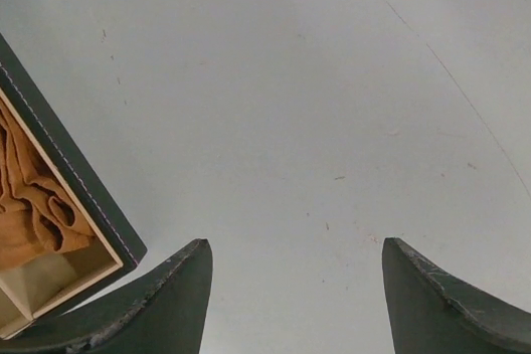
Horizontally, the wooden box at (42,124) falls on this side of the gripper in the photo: left
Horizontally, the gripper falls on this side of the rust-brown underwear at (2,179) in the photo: right
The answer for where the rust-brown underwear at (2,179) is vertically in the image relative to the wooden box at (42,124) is down.
